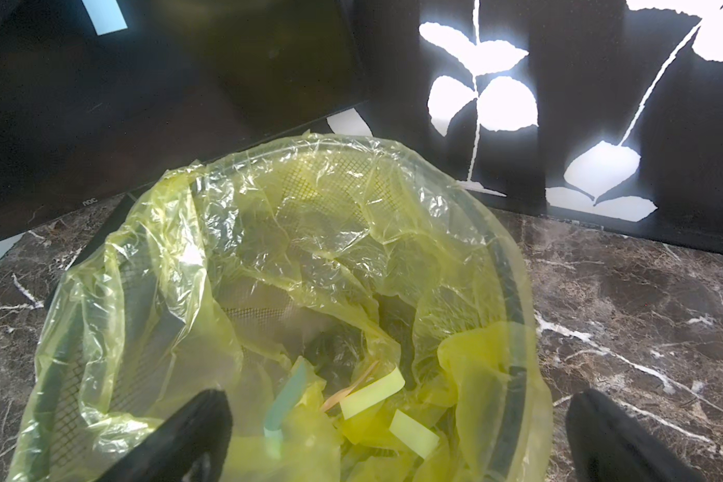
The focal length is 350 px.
the yellow plastic bag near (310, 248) range from camera: 307 millimeters
the yellow plastic bag left or right of hand: left
estimated depth of the yellow strip near (390, 385): 352 millimeters
